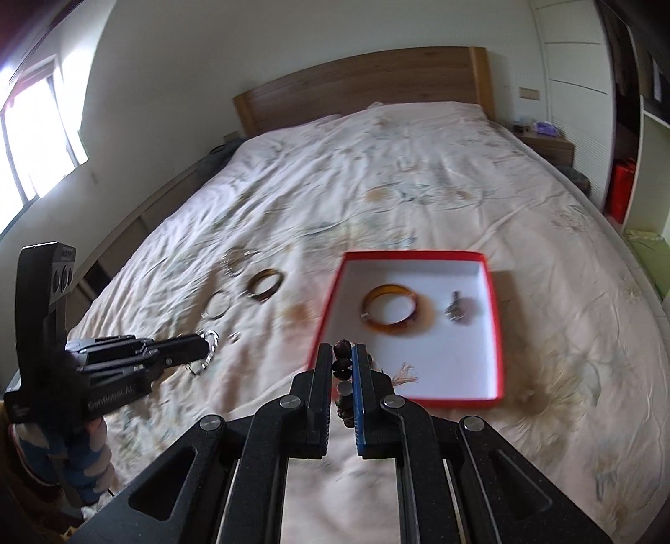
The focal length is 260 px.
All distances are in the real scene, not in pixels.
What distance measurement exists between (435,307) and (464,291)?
4.9 centimetres

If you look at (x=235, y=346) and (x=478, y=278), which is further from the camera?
(x=235, y=346)

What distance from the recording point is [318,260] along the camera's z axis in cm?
44.8

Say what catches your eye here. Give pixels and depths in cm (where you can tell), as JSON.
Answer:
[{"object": "nightstand", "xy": [544, 142]}, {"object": "beaded bracelet", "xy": [341, 368]}, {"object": "window", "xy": [33, 138]}, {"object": "white-lined box", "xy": [494, 317], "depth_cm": 25.7}]

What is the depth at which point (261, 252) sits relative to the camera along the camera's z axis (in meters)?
0.525

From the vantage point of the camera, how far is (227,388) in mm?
313

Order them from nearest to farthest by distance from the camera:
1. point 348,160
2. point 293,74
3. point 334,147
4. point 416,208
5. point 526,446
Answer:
point 526,446 < point 416,208 < point 348,160 < point 334,147 < point 293,74

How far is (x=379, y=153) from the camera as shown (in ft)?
2.688

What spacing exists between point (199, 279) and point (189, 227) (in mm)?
456

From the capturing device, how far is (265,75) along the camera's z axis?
1.383 metres

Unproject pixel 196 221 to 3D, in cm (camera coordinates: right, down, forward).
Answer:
(-53.5, -23.5, 82.6)

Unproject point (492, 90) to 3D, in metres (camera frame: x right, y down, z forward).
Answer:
(0.989, -1.283, 1.110)

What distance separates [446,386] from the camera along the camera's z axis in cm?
25.1

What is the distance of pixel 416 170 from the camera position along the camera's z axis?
65.2 centimetres

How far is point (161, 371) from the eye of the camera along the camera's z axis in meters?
0.134

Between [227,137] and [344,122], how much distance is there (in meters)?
1.216

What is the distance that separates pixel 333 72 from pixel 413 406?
192.8 cm

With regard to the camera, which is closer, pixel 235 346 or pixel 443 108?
pixel 235 346
